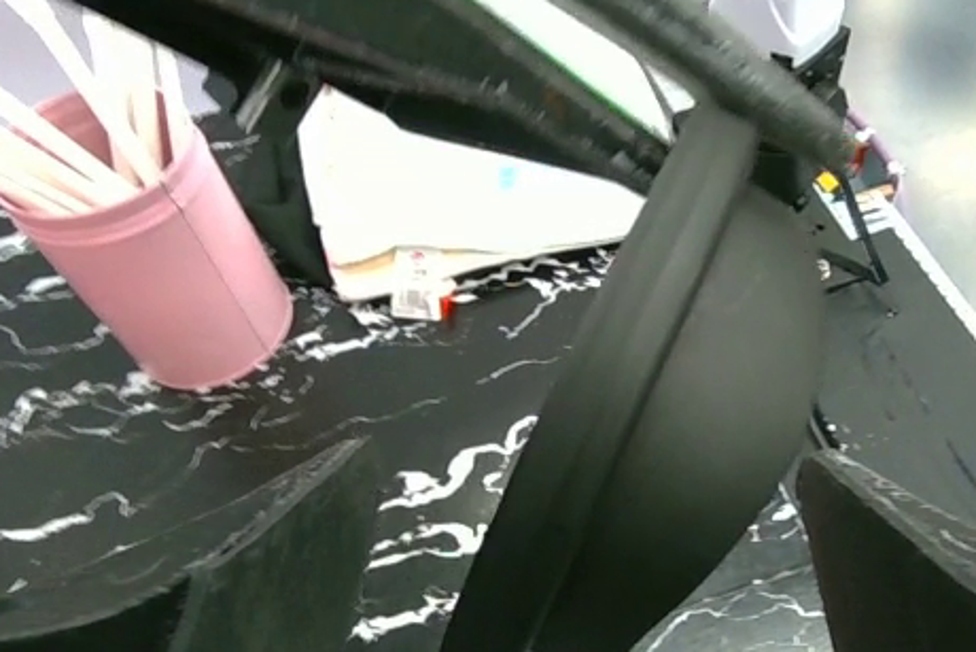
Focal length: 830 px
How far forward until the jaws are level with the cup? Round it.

Approximately 25 cm.

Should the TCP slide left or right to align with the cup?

Left for the cup.

